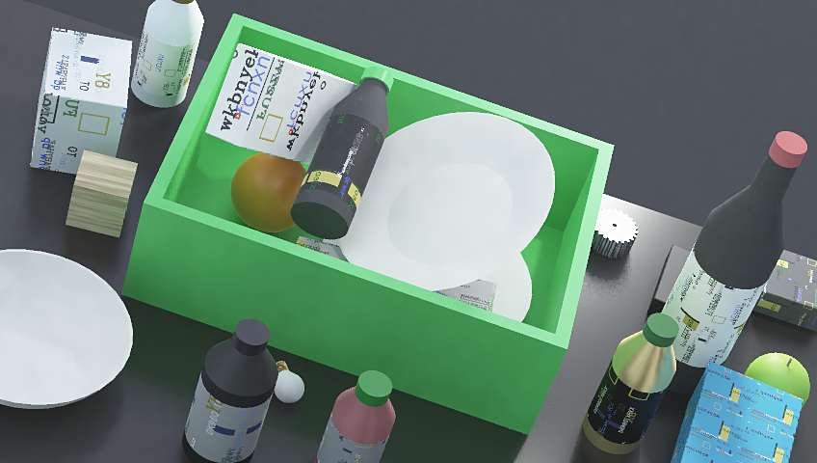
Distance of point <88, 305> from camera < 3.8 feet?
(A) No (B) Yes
A

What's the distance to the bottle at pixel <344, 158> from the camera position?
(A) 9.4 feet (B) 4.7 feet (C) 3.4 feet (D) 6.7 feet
D

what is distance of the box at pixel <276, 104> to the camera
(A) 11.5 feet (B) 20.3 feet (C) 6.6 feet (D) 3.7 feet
C

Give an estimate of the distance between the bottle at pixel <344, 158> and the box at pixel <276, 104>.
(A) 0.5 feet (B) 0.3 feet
B

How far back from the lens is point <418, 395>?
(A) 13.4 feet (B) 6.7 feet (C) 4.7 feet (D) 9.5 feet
B

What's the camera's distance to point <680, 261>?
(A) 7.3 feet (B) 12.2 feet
A

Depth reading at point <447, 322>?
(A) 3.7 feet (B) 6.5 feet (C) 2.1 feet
B

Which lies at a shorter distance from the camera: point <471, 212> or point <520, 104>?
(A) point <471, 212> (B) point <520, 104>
A

